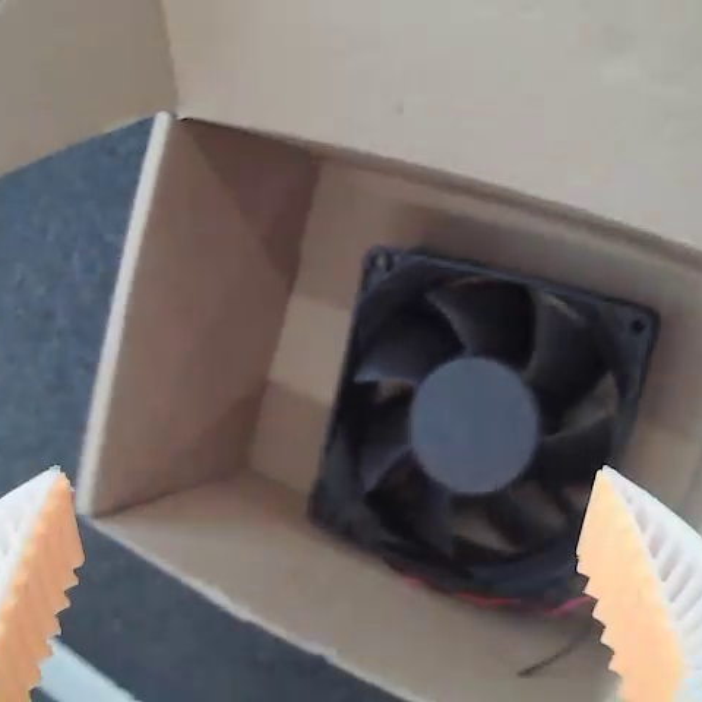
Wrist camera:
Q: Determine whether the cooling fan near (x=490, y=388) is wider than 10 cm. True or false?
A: False
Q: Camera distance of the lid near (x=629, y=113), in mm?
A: Approx. 139 mm
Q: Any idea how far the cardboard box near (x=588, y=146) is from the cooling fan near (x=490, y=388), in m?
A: Approx. 0.095 m
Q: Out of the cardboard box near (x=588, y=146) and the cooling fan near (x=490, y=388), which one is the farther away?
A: The cooling fan
